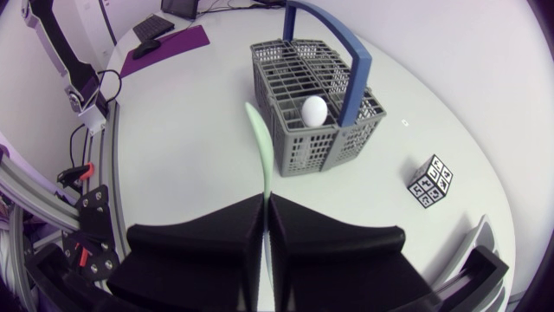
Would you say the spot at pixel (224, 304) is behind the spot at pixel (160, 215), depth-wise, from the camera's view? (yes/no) no
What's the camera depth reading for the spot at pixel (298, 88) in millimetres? 259 mm
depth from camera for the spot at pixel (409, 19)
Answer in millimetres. 421 mm
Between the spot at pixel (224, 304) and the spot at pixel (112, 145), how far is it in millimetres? 441 mm
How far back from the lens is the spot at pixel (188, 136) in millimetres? 359 mm
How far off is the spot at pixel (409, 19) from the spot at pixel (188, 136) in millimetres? 740 mm
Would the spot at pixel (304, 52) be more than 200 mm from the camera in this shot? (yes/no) yes
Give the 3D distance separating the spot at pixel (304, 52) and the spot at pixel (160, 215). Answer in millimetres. 379 mm
